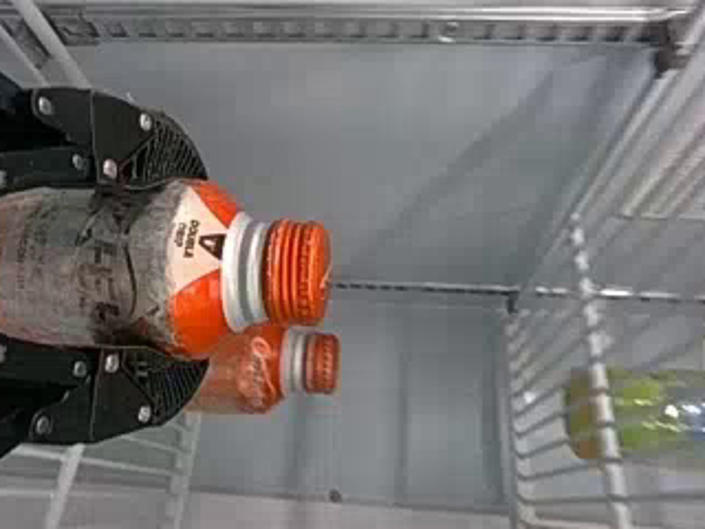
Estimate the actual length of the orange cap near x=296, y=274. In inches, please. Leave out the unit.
1.4
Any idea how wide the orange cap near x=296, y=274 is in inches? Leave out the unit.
0.9
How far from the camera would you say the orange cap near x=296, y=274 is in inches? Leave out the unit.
6.4
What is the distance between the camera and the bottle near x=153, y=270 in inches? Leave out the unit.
5.9
